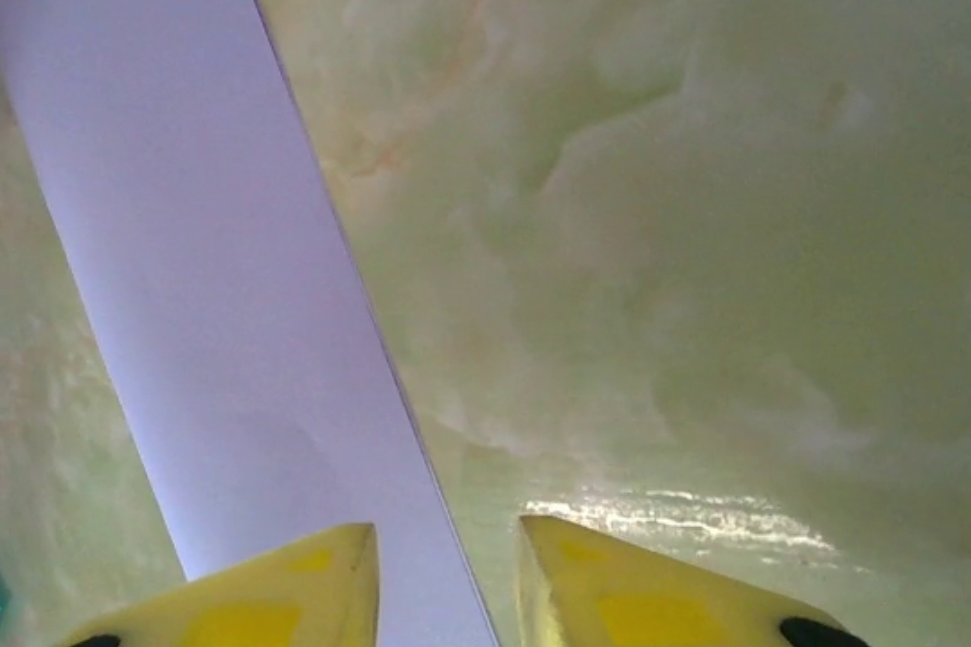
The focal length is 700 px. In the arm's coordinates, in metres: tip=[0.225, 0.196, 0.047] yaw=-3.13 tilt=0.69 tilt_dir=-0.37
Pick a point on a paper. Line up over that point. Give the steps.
Paper: at (222, 290)
Spot straight below the gripper: (569, 455)
Gap right in the image ~ -0.091 m
Gap up in the image ~ 0.019 m
Image right, in the arm's axes = (cos(yaw), sin(yaw)) = (cos(-3.13), sin(-3.13)) = (-1.000, -0.012)
Image up, in the arm's axes = (-sin(yaw), cos(yaw)) = (0.012, -1.000)
Move = gap right * image right + gap up * image up = -0.091 * (-1.000, -0.012) + 0.019 * (0.012, -1.000) = (0.091, -0.018) m
Target = tip + move = (0.225, 0.196) + (0.091, -0.018) = (0.316, 0.178) m
Length of the move = sqrt(0.091**2 + (-0.018)**2) = 0.093 m
Already lined up (within 0.02 m)? 0.093 >= 0.02, so no
